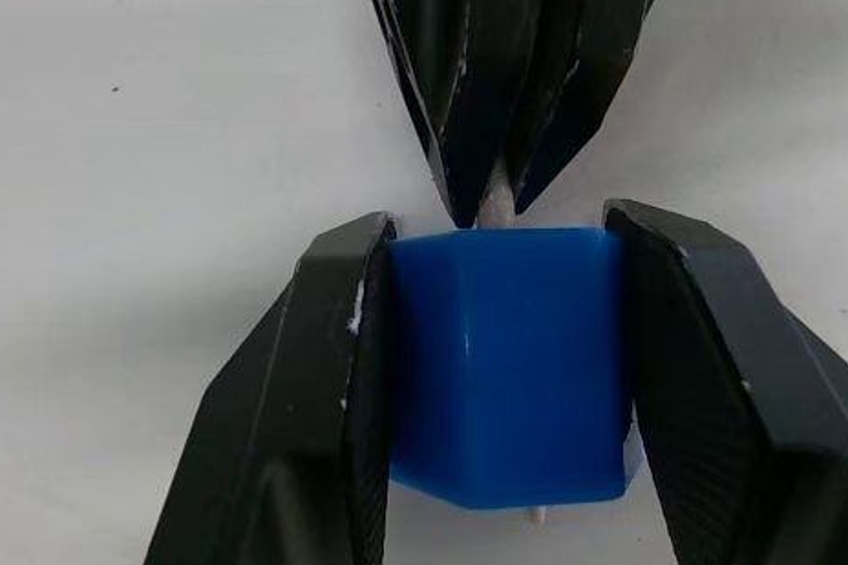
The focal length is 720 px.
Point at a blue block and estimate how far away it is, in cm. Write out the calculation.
Location: (512, 406)
Opposite edges: (509, 231), (511, 506)
Apparent size = √((511 - 509)² + (506 - 231)²) = 275 px
Real size ≈ 2.8 cm
Depth = focal length × real size / apparent size = 720 × 2.8 / 275 = 7.3 cm
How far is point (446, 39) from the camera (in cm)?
7.2
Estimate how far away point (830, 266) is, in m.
0.107
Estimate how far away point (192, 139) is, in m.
0.107
